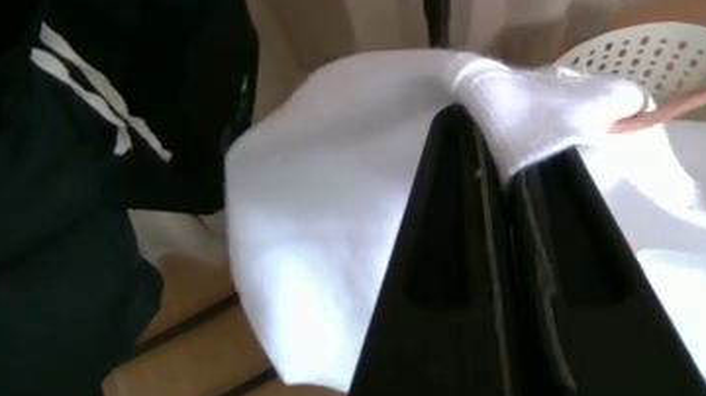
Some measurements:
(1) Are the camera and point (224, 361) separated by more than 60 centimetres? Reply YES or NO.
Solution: YES.
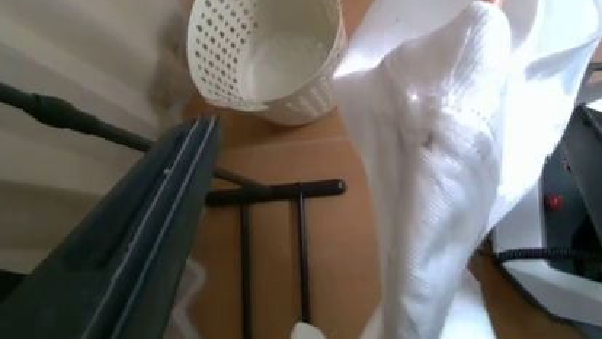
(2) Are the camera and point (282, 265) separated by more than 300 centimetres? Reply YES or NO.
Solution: NO.
